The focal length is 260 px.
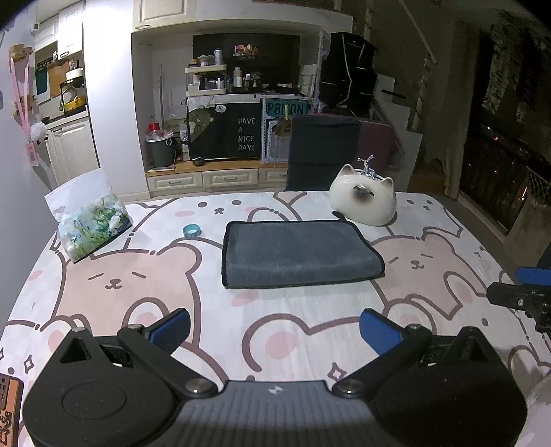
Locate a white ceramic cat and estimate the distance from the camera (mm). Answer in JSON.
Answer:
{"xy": [363, 201], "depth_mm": 561}

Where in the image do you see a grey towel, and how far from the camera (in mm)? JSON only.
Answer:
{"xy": [296, 253], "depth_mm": 485}

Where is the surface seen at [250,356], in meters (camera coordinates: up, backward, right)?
(-0.145, -0.335, -0.034)

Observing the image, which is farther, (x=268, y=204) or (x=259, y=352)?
(x=268, y=204)

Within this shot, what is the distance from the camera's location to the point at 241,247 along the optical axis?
0.491 meters

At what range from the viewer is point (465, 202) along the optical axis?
2.337 meters

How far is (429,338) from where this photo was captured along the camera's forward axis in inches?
3.24

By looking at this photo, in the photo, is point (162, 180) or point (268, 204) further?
point (162, 180)

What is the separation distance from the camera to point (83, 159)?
1693 millimetres

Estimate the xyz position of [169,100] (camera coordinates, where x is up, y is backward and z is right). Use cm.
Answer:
(138.9, -193.4, -96.7)

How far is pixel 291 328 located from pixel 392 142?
7.574 ft

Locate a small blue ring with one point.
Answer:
(191, 231)

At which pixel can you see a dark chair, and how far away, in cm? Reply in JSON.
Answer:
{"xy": [322, 151], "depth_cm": 122.7}

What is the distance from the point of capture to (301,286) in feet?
1.433

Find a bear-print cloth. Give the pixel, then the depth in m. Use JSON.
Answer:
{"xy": [138, 285], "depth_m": 0.413}

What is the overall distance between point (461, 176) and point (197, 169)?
2.943m

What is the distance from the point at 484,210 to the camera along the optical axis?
2118 millimetres

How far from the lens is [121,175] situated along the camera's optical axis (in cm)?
187.3

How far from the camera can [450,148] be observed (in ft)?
7.478

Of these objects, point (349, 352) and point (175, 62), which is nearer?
point (349, 352)

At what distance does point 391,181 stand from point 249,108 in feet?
5.480

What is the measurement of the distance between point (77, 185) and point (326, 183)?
1.192 metres
